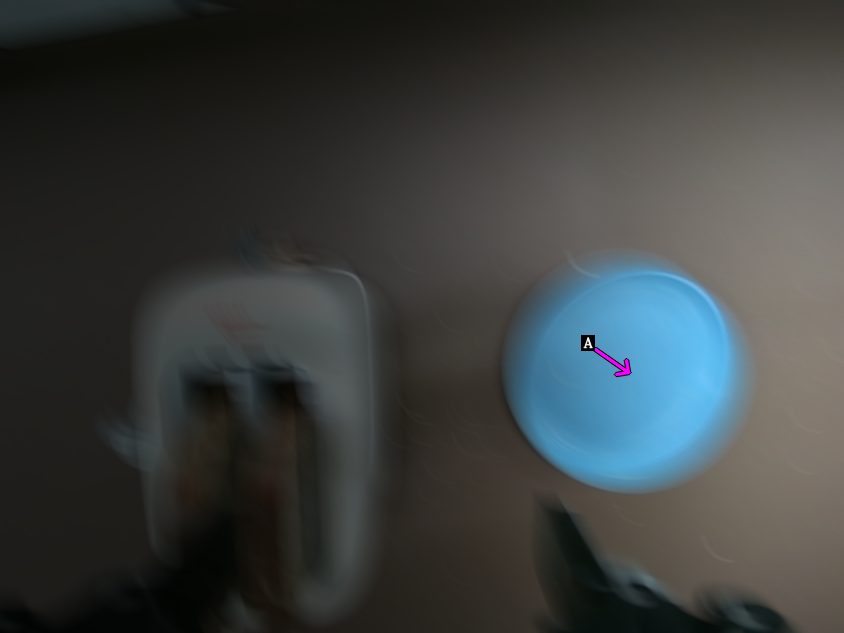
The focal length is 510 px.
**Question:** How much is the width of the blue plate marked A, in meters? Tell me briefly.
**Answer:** Looks like 0.199 m.

